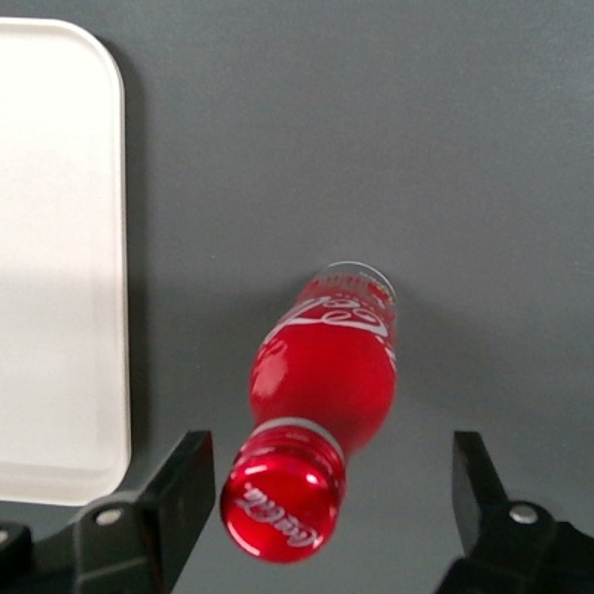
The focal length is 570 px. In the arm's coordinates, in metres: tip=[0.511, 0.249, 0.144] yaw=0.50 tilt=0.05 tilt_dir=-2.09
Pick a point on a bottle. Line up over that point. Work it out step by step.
Bottle: pixel (322, 375)
Spot straight below the gripper: (325, 454)
Gap right in the picture ≈ -0.003 m
Gap up in the picture ≈ 0.014 m
Picture right, in the arm's axes = (cos(yaw), sin(yaw)) = (cos(0.50), sin(0.50)) = (0.878, 0.479)
Picture up, in the arm's axes = (-sin(yaw), cos(yaw)) = (-0.479, 0.878)
Move = gap right × picture right + gap up × picture up = -0.003 × (0.878, 0.479) + 0.014 × (-0.479, 0.878) = (-0.009, 0.011) m
Target = tip + move = (0.511, 0.249) + (-0.009, 0.011) = (0.502, 0.260) m
Distance to move = √((-0.009)² + 0.011²) = 0.014 m
Already lined up (within 0.02 m)? 0.014 < 0.02, so yes
